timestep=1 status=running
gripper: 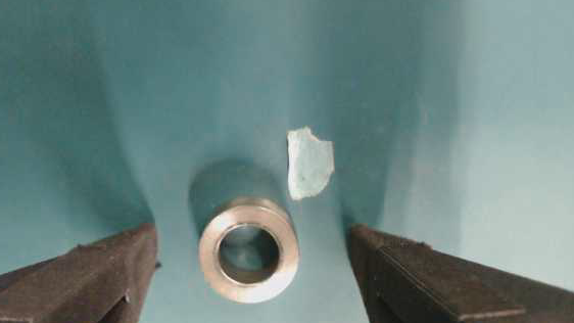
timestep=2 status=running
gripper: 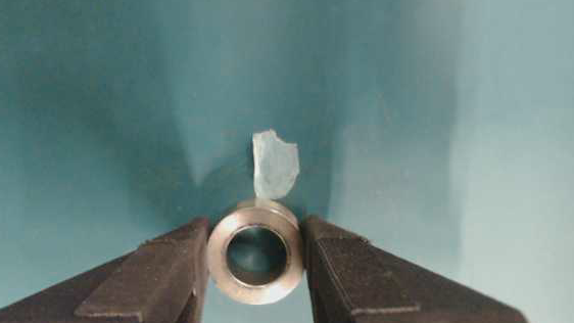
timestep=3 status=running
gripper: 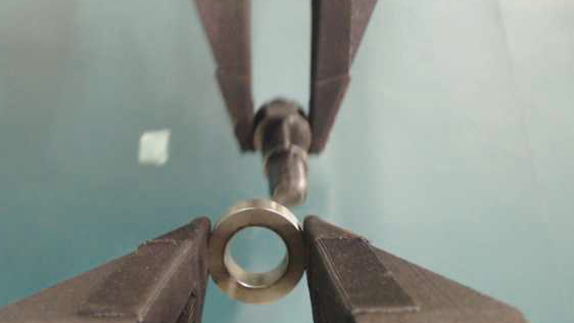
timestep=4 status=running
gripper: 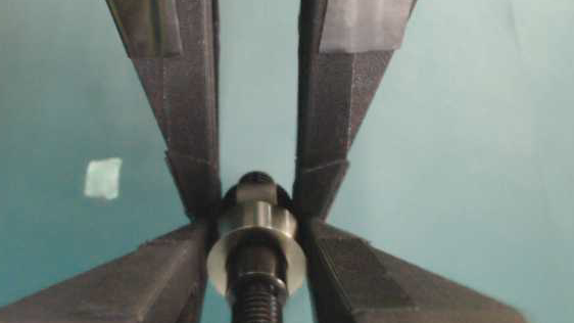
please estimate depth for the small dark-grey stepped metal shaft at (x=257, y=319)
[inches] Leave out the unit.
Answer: 5.4
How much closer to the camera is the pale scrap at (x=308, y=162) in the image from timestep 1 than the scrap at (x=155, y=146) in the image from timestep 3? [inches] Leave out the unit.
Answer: 5.0
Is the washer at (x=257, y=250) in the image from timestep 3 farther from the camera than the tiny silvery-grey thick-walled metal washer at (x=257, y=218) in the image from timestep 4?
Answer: yes
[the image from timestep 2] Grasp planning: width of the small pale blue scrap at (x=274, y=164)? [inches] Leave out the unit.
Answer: 0.5
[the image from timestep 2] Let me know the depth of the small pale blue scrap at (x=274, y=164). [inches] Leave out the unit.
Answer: 6.5
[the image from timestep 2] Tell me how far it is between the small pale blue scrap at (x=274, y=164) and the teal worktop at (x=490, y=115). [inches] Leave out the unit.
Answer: 2.2
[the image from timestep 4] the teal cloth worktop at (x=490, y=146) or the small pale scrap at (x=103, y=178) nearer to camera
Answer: small pale scrap
